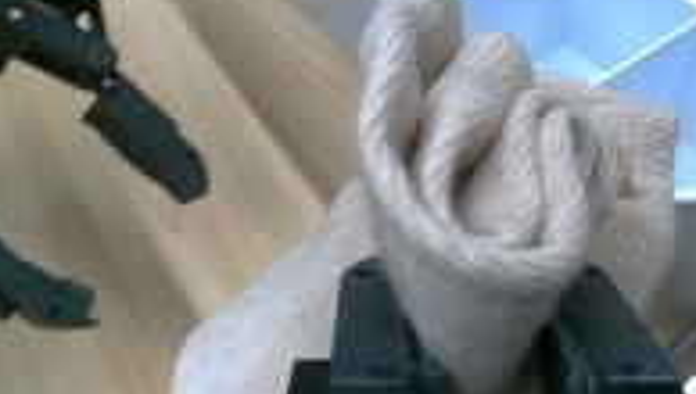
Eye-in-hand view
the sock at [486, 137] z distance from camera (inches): 3.2
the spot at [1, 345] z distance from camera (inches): 11.1
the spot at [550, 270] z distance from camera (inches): 2.9
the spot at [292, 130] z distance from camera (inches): 12.3
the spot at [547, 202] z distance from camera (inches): 3.0
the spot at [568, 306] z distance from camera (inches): 3.3
